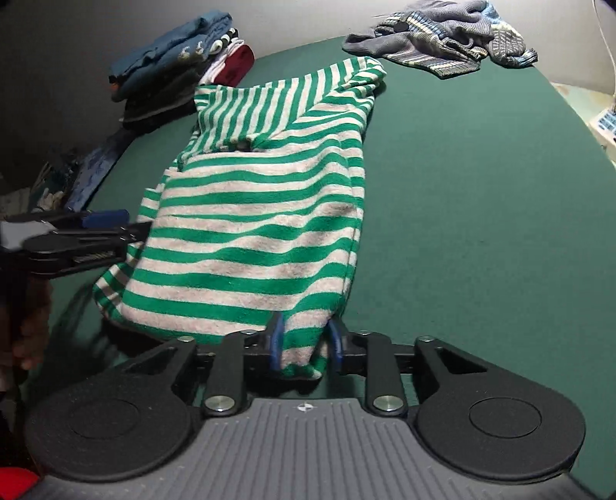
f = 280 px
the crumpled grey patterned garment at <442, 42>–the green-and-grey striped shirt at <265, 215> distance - 36 centimetres.
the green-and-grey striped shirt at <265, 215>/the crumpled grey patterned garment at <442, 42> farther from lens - The crumpled grey patterned garment.
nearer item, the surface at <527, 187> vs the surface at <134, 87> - The surface at <527, 187>.
